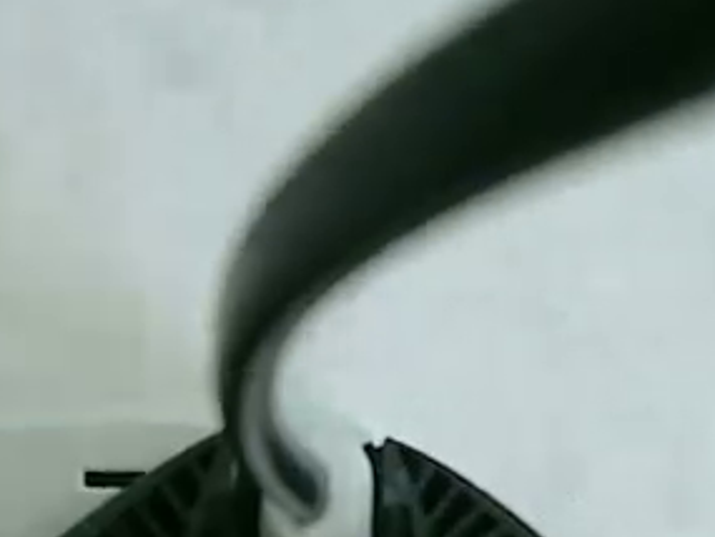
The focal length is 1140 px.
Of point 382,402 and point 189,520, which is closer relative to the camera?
point 189,520

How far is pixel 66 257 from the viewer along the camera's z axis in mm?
158

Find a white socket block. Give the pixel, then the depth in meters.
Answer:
(48, 485), 0.142 meters

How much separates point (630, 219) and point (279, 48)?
59 mm

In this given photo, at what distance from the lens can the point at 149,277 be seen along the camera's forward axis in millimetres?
159

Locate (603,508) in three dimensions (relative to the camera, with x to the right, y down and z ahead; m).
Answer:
(0.035, 0.034, 0.161)

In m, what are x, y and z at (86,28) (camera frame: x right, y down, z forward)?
(-0.040, -0.035, 0.168)

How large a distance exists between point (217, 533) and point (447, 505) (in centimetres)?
2.4

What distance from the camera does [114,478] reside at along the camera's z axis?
0.476ft

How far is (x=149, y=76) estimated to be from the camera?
0.17m

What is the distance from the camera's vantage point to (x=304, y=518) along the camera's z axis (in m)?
0.12

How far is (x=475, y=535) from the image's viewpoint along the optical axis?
0.12 m

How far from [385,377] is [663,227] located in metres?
0.05

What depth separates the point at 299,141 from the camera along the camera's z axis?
169mm

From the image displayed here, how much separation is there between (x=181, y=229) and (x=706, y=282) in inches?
3.13

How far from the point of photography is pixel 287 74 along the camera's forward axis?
6.76 inches

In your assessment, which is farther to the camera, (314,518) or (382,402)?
(382,402)
